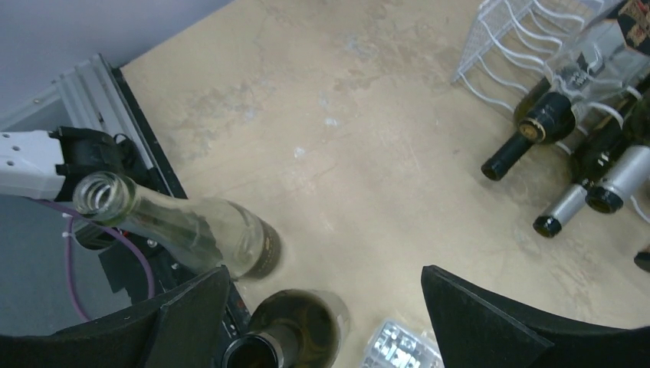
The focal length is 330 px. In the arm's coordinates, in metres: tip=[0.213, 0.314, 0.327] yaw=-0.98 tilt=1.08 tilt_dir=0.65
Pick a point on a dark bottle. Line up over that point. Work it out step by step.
Dark bottle: pixel (628, 174)
Where the gripper would land: (351, 294)
Offset right in the image ≈ 0.269 m
Offset up in the image ≈ 0.099 m
Image right, in the arm's axes = (cos(yaw), sin(yaw)) = (cos(-0.98), sin(-0.98)) = (0.557, -0.830)
Image up, in the arm's axes = (-sin(yaw), cos(yaw)) = (0.830, 0.557)
Move = offset right · image right + offset up · image up = 0.269 · (0.557, -0.830) + 0.099 · (0.830, 0.557) = (0.232, -0.168) m
Target = tip + move = (0.213, 0.314) + (0.232, -0.168) = (0.445, 0.146) m
Length of the move = √(0.232² + (-0.168)²) = 0.286 m
Lined up already (within 0.02 m)? 0.286 ≥ 0.02, so no
